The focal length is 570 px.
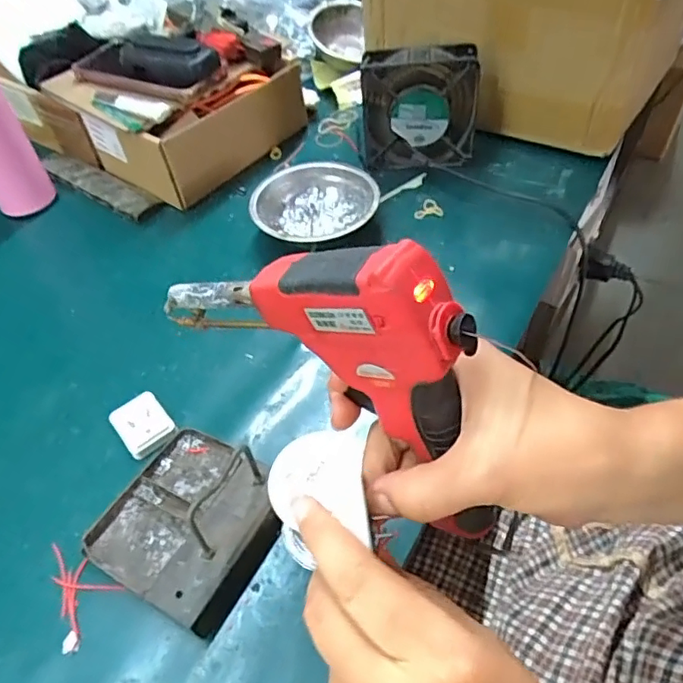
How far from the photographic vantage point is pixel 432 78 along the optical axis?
57.8 cm

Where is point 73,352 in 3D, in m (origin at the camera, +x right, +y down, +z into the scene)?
(-0.241, 0.010, 0.508)

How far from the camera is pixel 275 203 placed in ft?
1.925

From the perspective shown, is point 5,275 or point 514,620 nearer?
point 514,620

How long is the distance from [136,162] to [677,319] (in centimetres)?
124.6

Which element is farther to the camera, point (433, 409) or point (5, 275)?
point (5, 275)

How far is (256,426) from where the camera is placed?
1.447ft

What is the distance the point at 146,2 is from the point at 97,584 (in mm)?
705

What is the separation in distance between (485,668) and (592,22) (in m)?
0.617

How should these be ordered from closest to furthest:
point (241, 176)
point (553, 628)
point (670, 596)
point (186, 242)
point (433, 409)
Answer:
point (433, 409) → point (670, 596) → point (553, 628) → point (186, 242) → point (241, 176)

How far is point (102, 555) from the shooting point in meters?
0.378

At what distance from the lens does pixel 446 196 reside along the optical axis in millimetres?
604

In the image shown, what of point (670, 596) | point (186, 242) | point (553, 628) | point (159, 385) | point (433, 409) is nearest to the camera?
point (433, 409)

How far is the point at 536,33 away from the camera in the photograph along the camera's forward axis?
60.6 cm

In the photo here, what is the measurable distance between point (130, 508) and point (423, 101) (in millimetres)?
471

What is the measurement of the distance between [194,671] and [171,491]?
4.63 inches

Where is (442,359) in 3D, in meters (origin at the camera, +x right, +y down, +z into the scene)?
(0.036, 0.006, 0.205)

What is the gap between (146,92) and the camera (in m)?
0.605

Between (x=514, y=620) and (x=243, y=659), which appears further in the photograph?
(x=514, y=620)

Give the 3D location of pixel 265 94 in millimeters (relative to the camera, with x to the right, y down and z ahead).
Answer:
(-85, -275, 631)

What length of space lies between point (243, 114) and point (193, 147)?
0.073 meters

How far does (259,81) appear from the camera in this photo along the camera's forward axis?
25.68 inches

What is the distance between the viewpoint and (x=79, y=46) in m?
0.662
